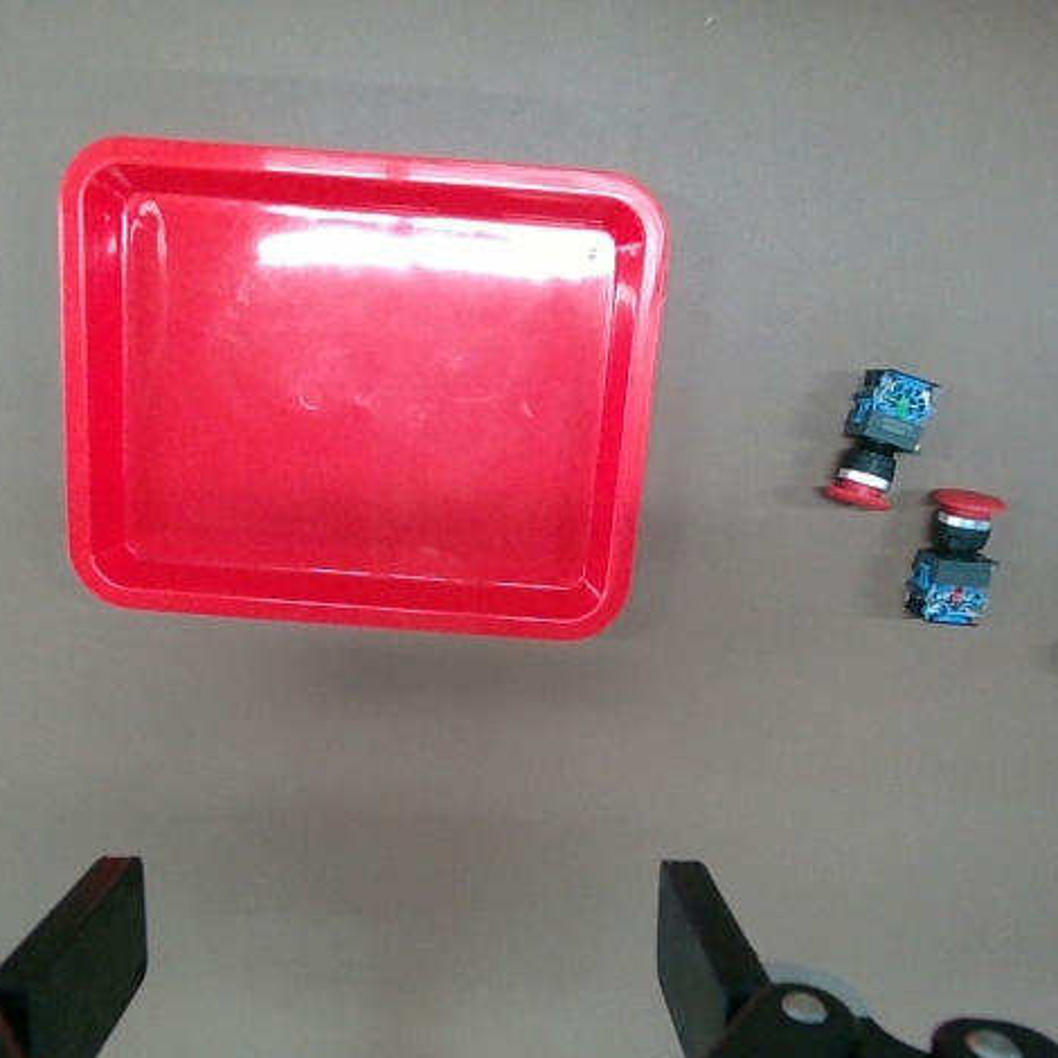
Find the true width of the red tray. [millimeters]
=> 332
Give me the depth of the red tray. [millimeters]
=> 517
